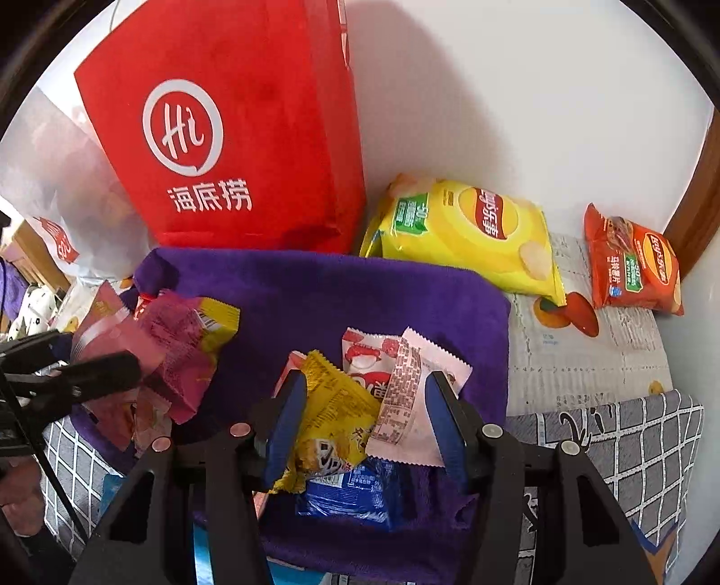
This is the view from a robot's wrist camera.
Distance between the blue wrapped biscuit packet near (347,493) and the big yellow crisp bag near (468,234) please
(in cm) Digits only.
20.8

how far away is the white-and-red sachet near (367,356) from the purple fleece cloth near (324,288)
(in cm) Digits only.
7.2

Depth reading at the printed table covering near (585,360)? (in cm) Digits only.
18.7

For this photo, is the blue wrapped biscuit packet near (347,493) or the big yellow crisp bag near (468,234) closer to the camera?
blue wrapped biscuit packet

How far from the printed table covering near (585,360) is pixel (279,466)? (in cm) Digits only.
24.9

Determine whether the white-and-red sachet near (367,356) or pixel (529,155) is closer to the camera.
white-and-red sachet near (367,356)

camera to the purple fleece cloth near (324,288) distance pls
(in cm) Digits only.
22.2

